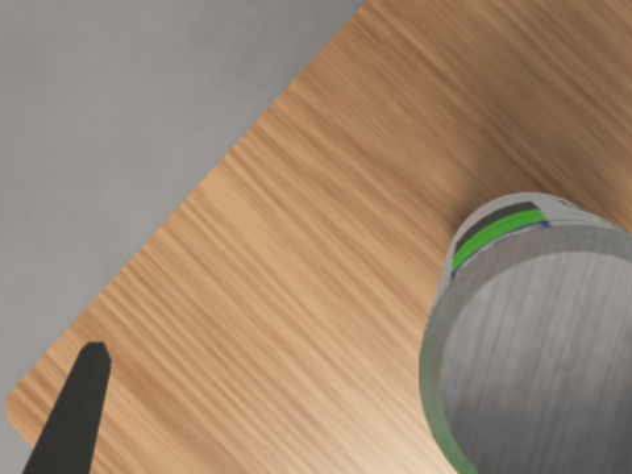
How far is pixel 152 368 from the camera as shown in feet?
0.970

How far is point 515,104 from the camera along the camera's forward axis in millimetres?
263

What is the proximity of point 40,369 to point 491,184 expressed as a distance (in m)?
0.174

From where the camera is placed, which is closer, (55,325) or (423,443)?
(423,443)

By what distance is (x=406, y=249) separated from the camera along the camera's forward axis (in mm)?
274

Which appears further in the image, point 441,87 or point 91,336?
point 91,336

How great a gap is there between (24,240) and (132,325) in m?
0.050

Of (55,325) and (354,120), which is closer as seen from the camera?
(354,120)

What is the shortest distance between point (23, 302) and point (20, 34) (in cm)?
9.5

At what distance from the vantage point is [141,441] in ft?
0.982

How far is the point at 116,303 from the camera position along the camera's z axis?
296 millimetres

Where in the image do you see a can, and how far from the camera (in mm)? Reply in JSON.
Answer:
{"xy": [558, 342], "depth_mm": 136}

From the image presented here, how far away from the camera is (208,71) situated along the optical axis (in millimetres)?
282

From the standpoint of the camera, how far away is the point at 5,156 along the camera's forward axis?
299mm

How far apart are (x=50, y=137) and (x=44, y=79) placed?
0.020 metres

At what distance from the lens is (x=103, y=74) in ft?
0.948

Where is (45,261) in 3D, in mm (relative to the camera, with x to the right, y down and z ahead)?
(-97, 9, 300)

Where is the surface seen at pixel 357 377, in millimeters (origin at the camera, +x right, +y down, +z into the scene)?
(14, 48, 282)
